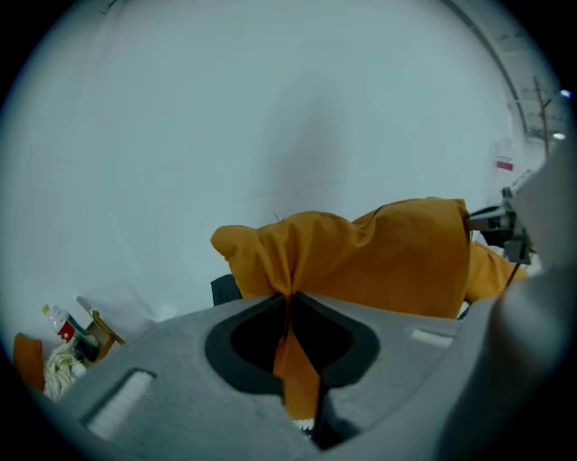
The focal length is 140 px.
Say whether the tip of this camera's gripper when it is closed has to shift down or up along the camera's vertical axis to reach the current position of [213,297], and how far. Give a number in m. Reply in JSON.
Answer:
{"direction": "down", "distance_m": 0.230}

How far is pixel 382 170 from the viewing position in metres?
0.394

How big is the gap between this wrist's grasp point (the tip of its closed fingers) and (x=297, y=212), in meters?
0.341

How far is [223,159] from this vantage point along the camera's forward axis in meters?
0.350

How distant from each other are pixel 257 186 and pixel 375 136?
0.418 m

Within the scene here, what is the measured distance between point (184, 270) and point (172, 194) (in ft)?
1.044

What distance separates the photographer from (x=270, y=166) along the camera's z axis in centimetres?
37.0

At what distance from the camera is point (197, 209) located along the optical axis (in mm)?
398

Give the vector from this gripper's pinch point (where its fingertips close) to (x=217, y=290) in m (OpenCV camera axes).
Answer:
(-0.286, 0.198, 0.371)

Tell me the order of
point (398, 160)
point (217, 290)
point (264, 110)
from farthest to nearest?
1. point (217, 290)
2. point (398, 160)
3. point (264, 110)

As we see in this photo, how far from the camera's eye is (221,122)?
308 millimetres

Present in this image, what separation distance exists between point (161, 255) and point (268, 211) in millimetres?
501

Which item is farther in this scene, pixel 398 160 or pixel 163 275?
pixel 163 275

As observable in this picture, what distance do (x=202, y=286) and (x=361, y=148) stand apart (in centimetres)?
82.0

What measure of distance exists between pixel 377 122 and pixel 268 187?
421 millimetres

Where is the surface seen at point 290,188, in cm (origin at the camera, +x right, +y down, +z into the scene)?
(1.0, -11.9, 40.2)

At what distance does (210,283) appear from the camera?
1.703 ft

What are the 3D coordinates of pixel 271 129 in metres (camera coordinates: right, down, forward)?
(-0.043, -0.277, 0.330)

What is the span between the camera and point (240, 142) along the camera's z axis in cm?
33.7

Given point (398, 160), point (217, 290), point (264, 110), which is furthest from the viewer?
point (217, 290)

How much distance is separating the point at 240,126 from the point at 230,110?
6.1 centimetres

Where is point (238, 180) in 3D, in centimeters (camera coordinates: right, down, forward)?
(-14.5, -14.1, 37.8)

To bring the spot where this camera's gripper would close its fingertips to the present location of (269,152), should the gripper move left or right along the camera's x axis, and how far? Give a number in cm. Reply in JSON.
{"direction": "left", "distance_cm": 6.0}

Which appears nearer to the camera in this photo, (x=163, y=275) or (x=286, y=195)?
(x=286, y=195)

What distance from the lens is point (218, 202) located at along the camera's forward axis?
1.303 ft

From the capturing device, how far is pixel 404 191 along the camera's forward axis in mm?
426

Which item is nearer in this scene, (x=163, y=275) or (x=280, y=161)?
(x=280, y=161)
